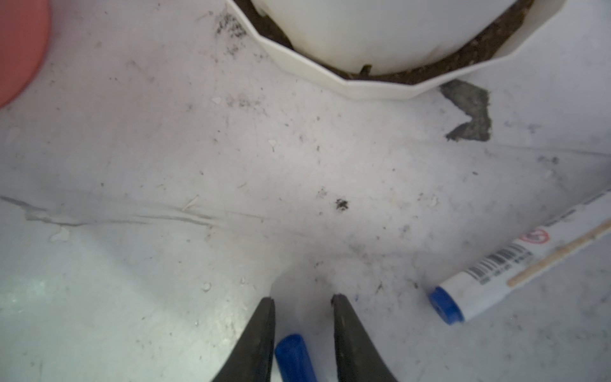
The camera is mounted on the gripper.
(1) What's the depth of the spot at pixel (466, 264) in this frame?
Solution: Looks like 3.8 inches.
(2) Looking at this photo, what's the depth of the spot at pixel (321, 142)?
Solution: It's 4.0 inches away.
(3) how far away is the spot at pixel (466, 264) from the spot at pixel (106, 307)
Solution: Estimated: 6.6 inches.
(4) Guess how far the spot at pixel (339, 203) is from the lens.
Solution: Depth: 4.0 inches.
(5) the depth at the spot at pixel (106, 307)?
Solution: About 4.0 inches from the camera.
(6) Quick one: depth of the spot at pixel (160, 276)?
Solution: The camera is 4.0 inches from the spot at pixel (160, 276).
